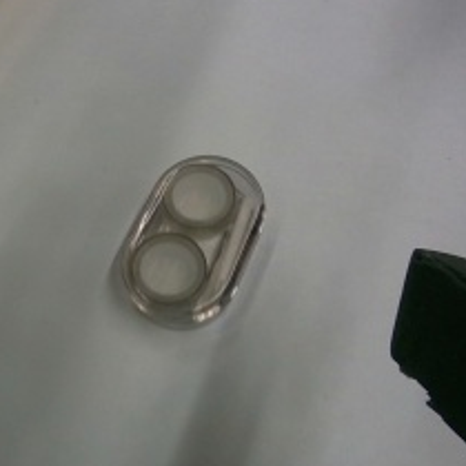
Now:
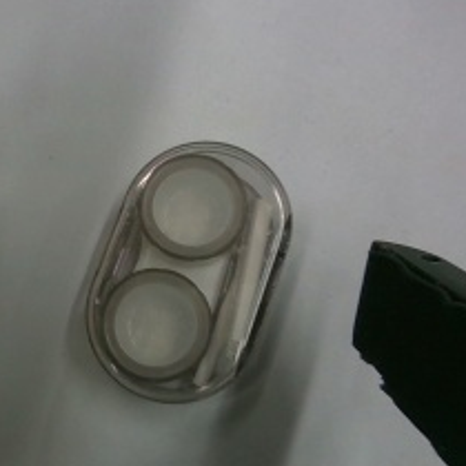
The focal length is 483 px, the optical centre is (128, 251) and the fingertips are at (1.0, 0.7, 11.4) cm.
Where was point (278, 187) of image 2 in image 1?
[258, 190]
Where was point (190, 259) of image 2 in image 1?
[195, 229]
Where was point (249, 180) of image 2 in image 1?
[239, 186]
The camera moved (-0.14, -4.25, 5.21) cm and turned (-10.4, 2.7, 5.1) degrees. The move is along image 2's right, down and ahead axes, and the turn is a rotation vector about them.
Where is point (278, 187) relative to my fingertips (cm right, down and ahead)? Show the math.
In image 1: (258, 190)
Lens distortion: small
With the camera's turn undone = (258, 190) rotated by (10.4, -2.7, -5.1) degrees = (229, 88)
Parallax in y = 88 - 187 = -99 px
Pixels from centre = 88 - 251 = -163 px
Depth = (focal length * move down - pixels from centre * move ahead) / parallax = (483 * (-4.25) - (-163) * 5.21) / (-99) = (-2052.75 - (-849.23)) / (-99) = -1203.52 / (-99) = 12.2 cm
Right of the camera = (x - centre x) * depth / focal length = (278 - 128) * 12.2 / 483 = 3.8 cm
Down from the camera = (y - centre y) * depth / focal length = (187 - 251) * 12.2 / 483 = -1.6 cm
From the fingertips = (right, down, depth) - fingertips = (3.8, -1.6, 12.2) - (1.0, 0.7, 11.4) = (2.8, -2.3, 0.8) cm
Is that point where the fingertips would close? no
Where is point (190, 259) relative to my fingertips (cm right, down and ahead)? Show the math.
In image 1: (195, 229)
Lens distortion: small
With the camera's turn undone = (195, 229) rotated by (10.4, -2.7, -5.1) degrees = (167, 135)
Parallax in y = 135 - 259 = -124 px
Pixels from centre = 135 - 251 = -116 px
Depth = (focal length * move down - pixels from centre * move ahead) / parallax = (483 * (-4.25) - (-116) * 5.21) / (-124) = (-2052.75 - (-604.36)) / (-124) = -1448.39 / (-124) = 11.7 cm
Right of the camera = (x - centre x) * depth / focal length = (190 - 128) * 11.7 / 483 = 1.5 cm
Down from the camera = (y - centre y) * depth / focal length = (259 - 251) * 11.7 / 483 = 0.2 cm
From the fingertips = (right, down, depth) - fingertips = (1.5, 0.2, 11.7) - (1.0, 0.7, 11.4) = (0.5, -0.5, 0.3) cm
Is that point where the fingertips would close? yes
